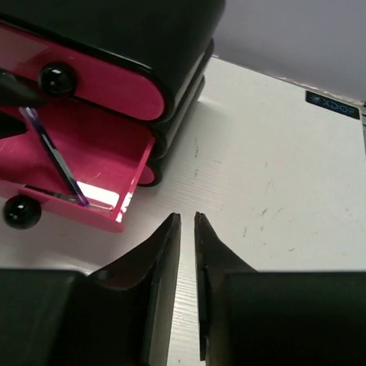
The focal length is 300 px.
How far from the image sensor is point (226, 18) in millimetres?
530

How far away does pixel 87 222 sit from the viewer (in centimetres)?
28.3

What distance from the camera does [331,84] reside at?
22.62 inches

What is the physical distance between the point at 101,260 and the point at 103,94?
7.01 inches

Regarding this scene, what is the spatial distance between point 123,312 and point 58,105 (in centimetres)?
31.8

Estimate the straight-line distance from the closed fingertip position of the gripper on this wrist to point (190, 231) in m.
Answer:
0.223

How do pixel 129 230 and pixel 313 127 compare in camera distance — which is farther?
pixel 313 127

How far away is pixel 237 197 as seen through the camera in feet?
1.331

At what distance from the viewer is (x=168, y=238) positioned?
0.109 metres

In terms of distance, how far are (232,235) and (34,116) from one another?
0.830ft

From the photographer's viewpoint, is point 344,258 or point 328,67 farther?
point 328,67

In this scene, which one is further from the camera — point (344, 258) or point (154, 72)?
point (344, 258)

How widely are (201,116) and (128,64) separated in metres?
0.246

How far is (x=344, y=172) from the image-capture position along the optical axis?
0.460 m

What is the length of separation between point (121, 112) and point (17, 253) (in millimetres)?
190

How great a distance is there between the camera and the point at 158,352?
84 mm

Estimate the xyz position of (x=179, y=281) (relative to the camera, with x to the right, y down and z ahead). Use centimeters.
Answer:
(-0.4, 11.0, 33.4)

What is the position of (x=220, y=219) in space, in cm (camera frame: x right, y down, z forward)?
(4.9, 4.8, 38.3)

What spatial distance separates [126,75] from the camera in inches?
9.63

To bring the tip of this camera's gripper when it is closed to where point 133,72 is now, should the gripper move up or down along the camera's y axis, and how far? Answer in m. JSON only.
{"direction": "up", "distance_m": 0.107}

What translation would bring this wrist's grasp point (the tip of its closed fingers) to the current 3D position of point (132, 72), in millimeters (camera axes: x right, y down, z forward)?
(-43, -107, 93)

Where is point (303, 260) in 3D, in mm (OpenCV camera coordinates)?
(153, 99, 370)

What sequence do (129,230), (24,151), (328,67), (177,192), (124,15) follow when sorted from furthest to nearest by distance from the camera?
(328,67) > (177,192) > (129,230) > (24,151) > (124,15)

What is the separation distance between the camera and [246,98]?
1.691ft

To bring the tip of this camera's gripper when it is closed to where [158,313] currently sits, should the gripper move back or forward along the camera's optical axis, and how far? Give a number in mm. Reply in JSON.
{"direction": "back", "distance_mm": 67}

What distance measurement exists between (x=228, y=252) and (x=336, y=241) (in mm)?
359

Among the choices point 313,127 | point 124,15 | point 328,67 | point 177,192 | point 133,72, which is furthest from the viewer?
point 328,67
